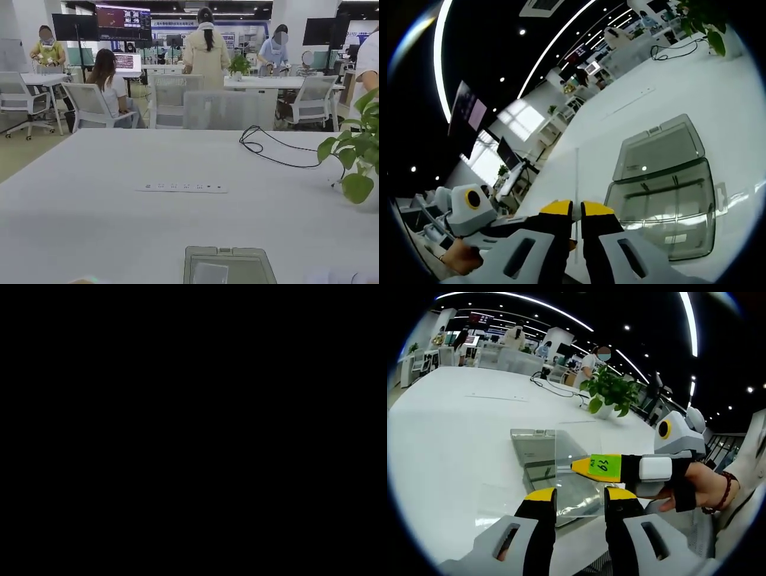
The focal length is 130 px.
The camera sees the box at 535,446 at a depth of 0.265 m.
The vector from the box at 535,446 to the surface at 547,426 has a length of 0.157 m.
Looking through the camera, the surface at 509,504 is about 0.154 m away.
The picture puts the surface at 484,402 at a depth of 0.341 m.
From the lens, the surface at 547,426 is about 0.413 m away.
The 3D distance between the surface at 491,507 and the surface at 646,408 comes to 2.267 m.
